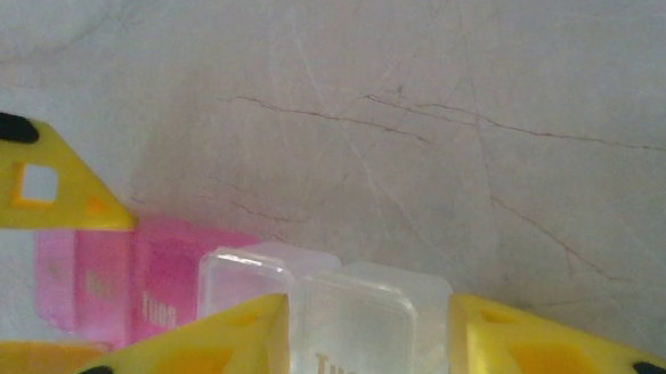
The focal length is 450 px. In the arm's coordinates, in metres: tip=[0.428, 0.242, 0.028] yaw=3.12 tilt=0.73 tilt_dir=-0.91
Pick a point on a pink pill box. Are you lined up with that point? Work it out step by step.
Pink pill box: at (115, 289)
Where the gripper would land if lowered straight down: (366, 319)
Offset right in the image ≈ -0.079 m
Offset up in the image ≈ -0.001 m
Image right, in the arm's axes = (cos(yaw), sin(yaw)) = (cos(3.12), sin(3.12)) = (-1.000, 0.022)
Image up, in the arm's axes = (-sin(yaw), cos(yaw)) = (-0.022, -1.000)
Move = offset right × image right + offset up × image up = -0.079 × (-1.000, 0.022) + (-0.001) × (-0.022, -1.000) = (0.079, -0.001) m
New position = tip + move = (0.428, 0.242) + (0.079, -0.001) = (0.507, 0.241) m
Length of the move = √(0.079² + (-0.001)²) = 0.079 m
Lined up (within 0.02 m)? 0.079 ≥ 0.02, so no
